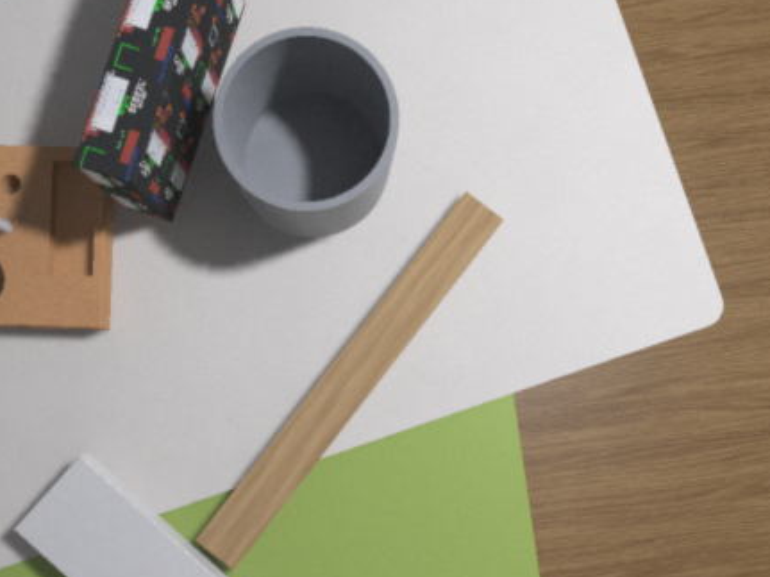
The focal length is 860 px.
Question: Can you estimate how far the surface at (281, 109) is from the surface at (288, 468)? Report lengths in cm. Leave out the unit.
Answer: 23

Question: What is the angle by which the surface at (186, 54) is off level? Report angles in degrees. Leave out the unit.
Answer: 88

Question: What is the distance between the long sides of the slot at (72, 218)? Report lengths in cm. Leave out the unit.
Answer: 3

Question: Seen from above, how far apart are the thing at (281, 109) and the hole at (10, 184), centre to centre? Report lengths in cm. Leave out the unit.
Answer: 19

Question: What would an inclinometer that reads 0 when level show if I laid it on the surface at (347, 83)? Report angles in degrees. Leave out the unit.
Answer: 88

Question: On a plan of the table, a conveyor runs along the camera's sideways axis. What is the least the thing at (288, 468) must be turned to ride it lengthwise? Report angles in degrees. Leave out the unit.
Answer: 52

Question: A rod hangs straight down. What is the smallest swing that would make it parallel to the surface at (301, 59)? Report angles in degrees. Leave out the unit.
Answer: 1

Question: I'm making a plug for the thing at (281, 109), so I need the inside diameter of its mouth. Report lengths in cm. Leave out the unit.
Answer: 9

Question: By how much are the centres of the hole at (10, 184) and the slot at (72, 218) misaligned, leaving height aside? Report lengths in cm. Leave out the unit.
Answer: 4

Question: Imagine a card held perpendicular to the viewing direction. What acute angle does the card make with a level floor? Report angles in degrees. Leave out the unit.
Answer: 8

